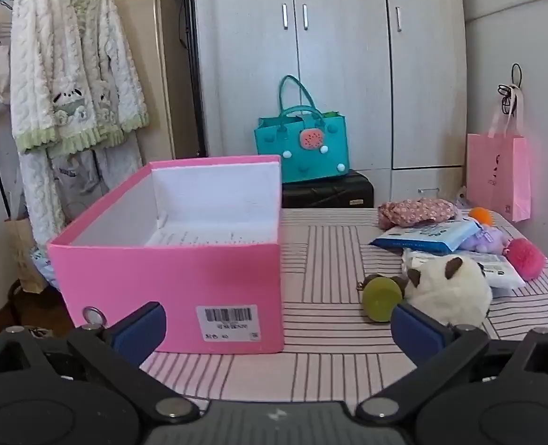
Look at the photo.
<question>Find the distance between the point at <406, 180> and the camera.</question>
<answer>134.2 cm</answer>
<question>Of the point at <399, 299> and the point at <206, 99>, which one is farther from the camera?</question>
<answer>the point at <206, 99></answer>
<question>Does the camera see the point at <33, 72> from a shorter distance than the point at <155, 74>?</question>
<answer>yes</answer>
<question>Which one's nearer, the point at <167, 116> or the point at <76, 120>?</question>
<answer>the point at <76, 120></answer>
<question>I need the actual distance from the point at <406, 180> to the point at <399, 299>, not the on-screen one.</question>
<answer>114.0 cm</answer>
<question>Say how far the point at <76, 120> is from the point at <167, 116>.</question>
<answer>44.2 cm</answer>
